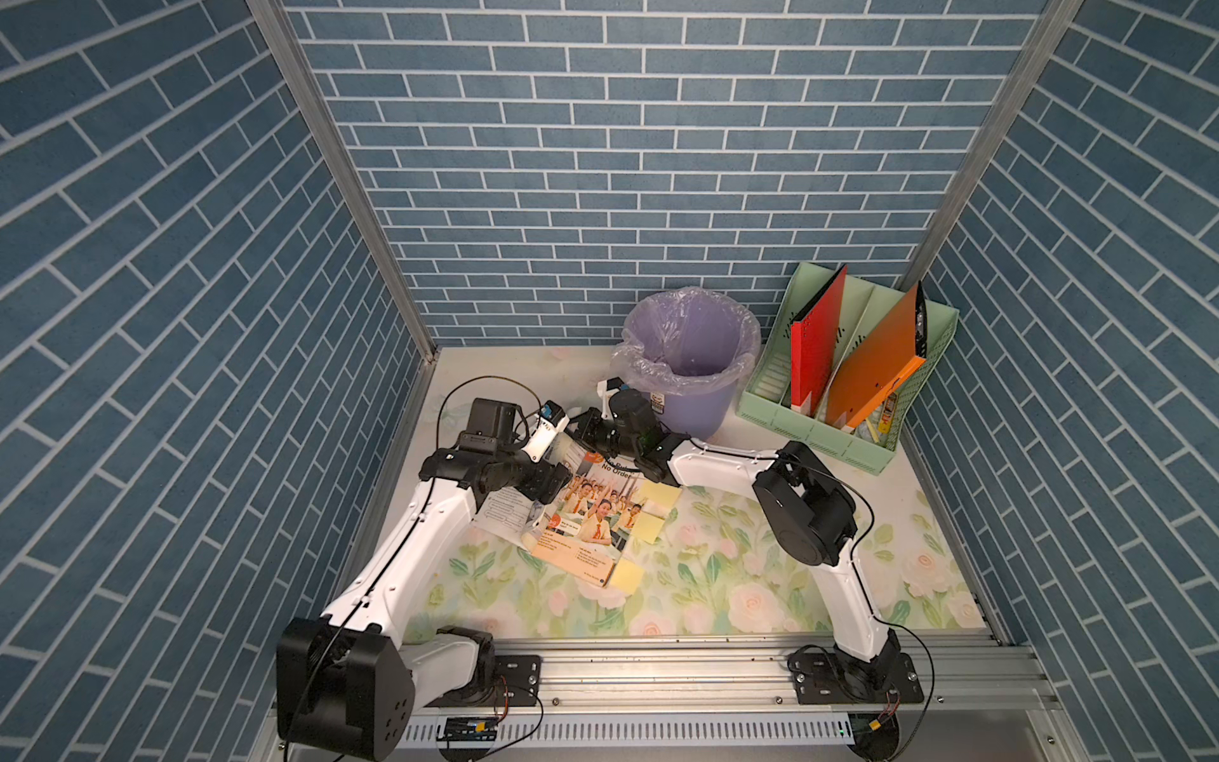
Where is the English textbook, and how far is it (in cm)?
(584, 530), 90.1 cm
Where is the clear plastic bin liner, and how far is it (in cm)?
(679, 341), 102.3 cm
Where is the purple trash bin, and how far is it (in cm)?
(686, 348), 104.1 cm
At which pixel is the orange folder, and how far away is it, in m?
(885, 357), 0.804 m
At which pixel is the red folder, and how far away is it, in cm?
(816, 338), 88.8 cm
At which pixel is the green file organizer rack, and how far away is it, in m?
(840, 364), 1.147 m
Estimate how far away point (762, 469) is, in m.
0.58
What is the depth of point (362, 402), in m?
0.98
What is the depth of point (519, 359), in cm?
121.5
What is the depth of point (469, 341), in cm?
125.7
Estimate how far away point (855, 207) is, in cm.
97.3
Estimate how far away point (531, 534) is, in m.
0.87
